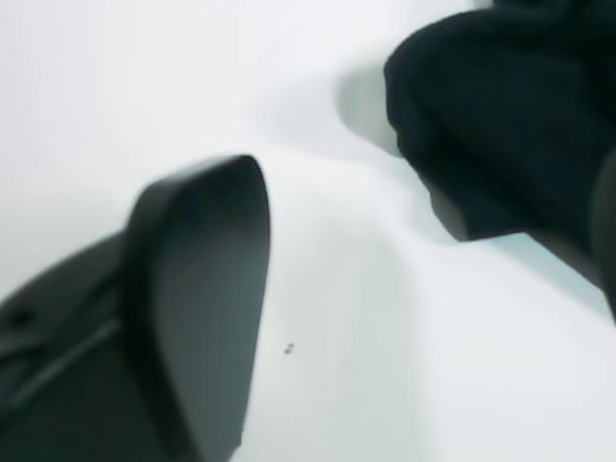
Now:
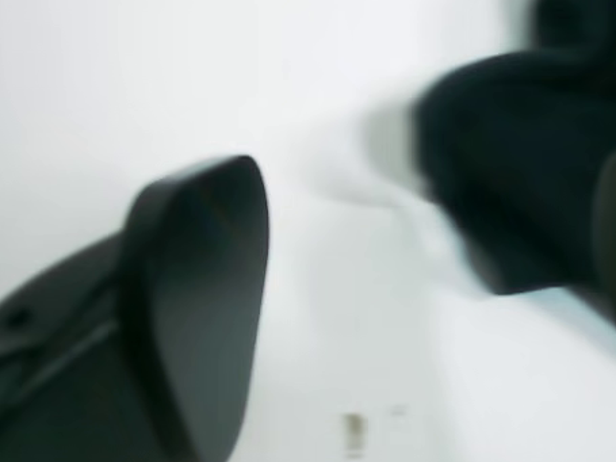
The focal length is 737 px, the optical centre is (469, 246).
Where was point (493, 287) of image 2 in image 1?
[459, 234]
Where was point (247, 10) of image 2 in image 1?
out of view
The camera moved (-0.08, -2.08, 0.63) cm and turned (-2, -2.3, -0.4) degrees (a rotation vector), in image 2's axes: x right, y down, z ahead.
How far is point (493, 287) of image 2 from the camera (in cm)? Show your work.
Same point in image 1: (459, 234)
Lens distortion: small
Corrected for the turn = (459, 234) rotated by (2, 2.3, 0.4) degrees = (489, 208)
Shift in y = 208 − 287 = -79 px
Pixels from centre = 208 − 246 = -38 px
Depth = (focal length × move down − pixels from centre × move ahead) ÷ shift = (737 × (-2.08) − (-38) × 0.63) ÷ (-79) = (-1532.96 − (-23.94)) ÷ (-79) = -1509.02 ÷ (-79) = 19.1 cm
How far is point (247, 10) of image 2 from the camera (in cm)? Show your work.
Same point in image 1: out of view, so can't triangulate
Estimated depth ≈ 23.0 cm
